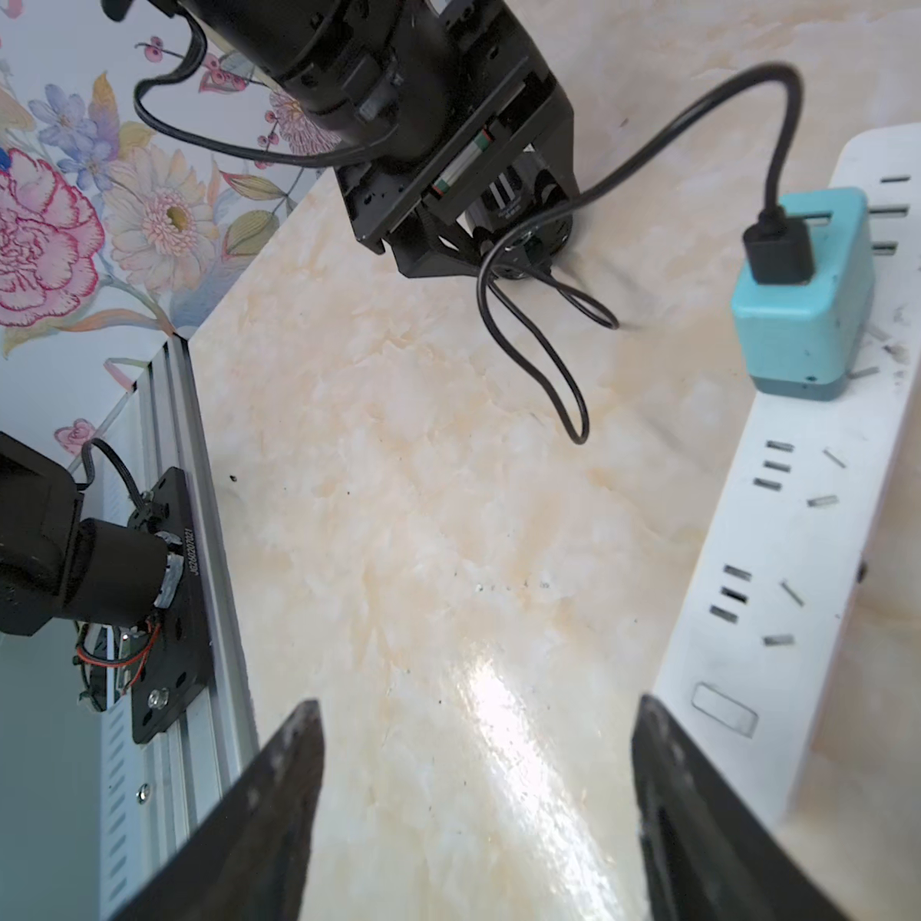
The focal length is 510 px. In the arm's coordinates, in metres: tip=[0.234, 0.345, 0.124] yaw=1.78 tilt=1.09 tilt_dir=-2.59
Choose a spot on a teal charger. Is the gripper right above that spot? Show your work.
Teal charger: pixel (803, 320)
Going straight down, the gripper lands at: (652, 749)
Error right in the image ≈ 0.074 m
Error up in the image ≈ 0.092 m
Image right, in the arm's axes = (cos(yaw), sin(yaw)) = (cos(1.78), sin(1.78)) = (-0.208, 0.978)
Image up, in the arm's axes = (-sin(yaw), cos(yaw)) = (-0.978, -0.208)
Move = error right × image right + error up × image up = 0.074 × (-0.208, 0.978) + 0.092 × (-0.978, -0.208) = (-0.105, 0.053) m
Goal = tip + move = (0.234, 0.345) + (-0.105, 0.053) = (0.129, 0.398) m
Distance to move = √((-0.105)² + 0.053²) = 0.118 m
Lined up (within 0.02 m)? 0.118 ≥ 0.02, so no
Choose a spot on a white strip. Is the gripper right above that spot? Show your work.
White strip: pixel (795, 519)
Going straight down, the gripper lands at: (652, 749)
Error right in the image ≈ 0.060 m
Error up in the image ≈ 0.057 m
Image right, in the arm's axes = (cos(yaw), sin(yaw)) = (cos(1.78), sin(1.78)) = (-0.208, 0.978)
Image up, in the arm's axes = (-sin(yaw), cos(yaw)) = (-0.978, -0.208)
Move = error right × image right + error up × image up = 0.060 × (-0.208, 0.978) + 0.057 × (-0.978, -0.208) = (-0.068, 0.047) m
Goal = tip + move = (0.234, 0.345) + (-0.068, 0.047) = (0.166, 0.392) m
Distance to move = √((-0.068)² + 0.047²) = 0.083 m
Lined up (within 0.02 m)? 0.083 ≥ 0.02, so no
